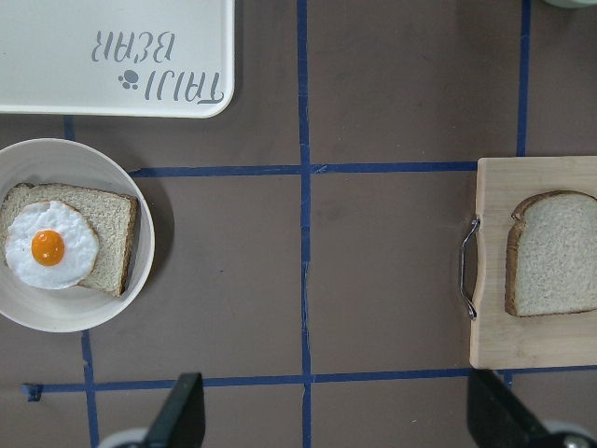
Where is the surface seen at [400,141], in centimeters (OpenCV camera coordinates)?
(10.4, -8.6, 46.6)

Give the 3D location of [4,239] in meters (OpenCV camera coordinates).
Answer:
(-0.311, 0.019, 0.445)

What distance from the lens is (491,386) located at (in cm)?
13.0

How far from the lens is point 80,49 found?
43.8 cm

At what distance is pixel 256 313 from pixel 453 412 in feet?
0.866

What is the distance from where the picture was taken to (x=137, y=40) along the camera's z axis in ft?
1.440

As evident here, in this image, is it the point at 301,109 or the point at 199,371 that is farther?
the point at 199,371

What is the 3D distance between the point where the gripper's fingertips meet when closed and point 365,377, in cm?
36.6

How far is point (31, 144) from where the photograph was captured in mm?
424

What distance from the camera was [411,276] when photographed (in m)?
0.486

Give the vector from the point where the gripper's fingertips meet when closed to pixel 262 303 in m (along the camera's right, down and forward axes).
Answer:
(-0.057, 0.033, 0.323)

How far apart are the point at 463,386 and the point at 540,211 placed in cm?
22.1

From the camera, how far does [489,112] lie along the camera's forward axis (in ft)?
1.530

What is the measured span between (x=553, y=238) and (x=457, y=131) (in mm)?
155

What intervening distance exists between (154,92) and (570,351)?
54.3cm

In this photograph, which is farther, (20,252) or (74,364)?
(74,364)

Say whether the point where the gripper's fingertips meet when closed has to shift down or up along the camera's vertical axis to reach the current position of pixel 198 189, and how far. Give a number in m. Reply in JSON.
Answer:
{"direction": "up", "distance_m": 0.094}

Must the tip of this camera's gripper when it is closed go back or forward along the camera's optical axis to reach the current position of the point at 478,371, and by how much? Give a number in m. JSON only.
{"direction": "back", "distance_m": 0.019}

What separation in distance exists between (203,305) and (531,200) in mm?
373

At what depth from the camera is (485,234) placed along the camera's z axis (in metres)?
0.470

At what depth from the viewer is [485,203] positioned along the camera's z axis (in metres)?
0.465

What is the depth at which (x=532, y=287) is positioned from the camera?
467mm

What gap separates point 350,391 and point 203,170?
0.991 feet

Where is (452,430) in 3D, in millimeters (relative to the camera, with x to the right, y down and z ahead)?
(178, 251, 514)
